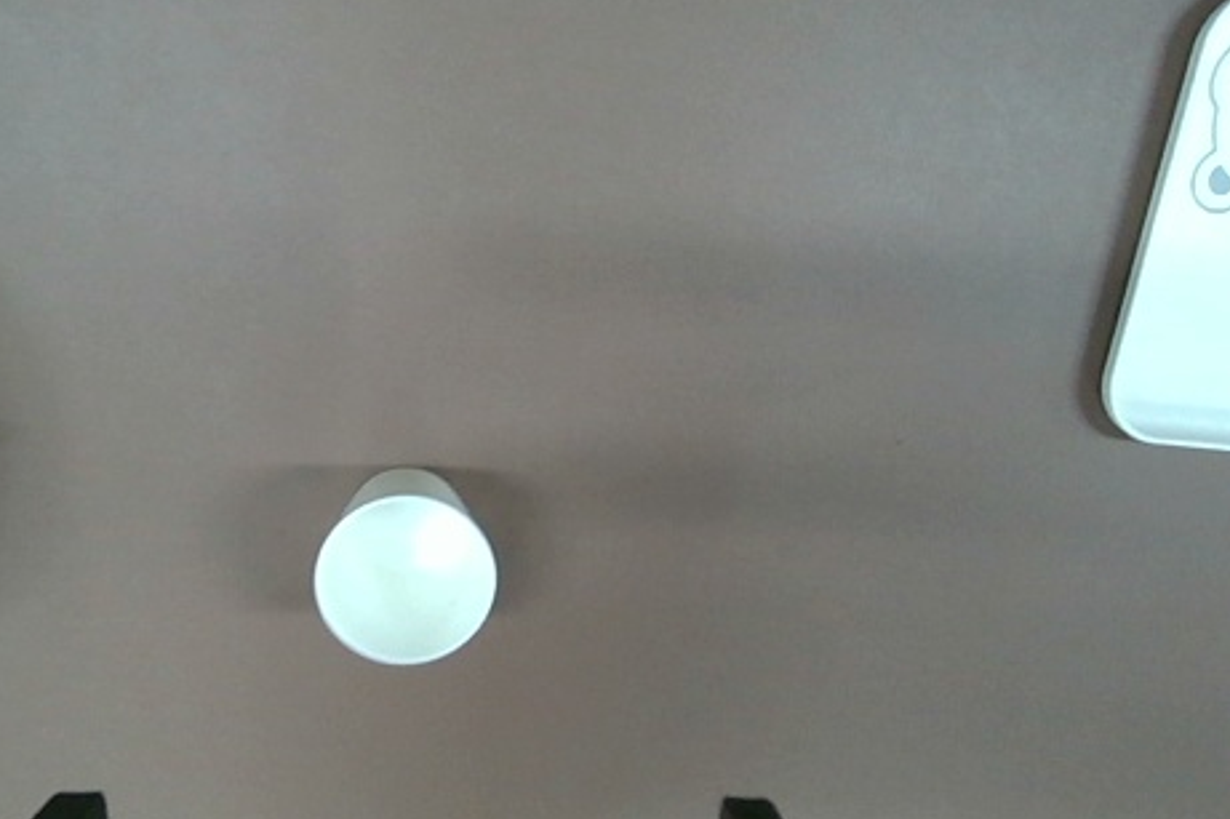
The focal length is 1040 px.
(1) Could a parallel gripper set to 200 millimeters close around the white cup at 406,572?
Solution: Yes
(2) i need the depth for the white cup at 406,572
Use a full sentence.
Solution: The distance between the lens and the white cup at 406,572 is 446 millimeters.
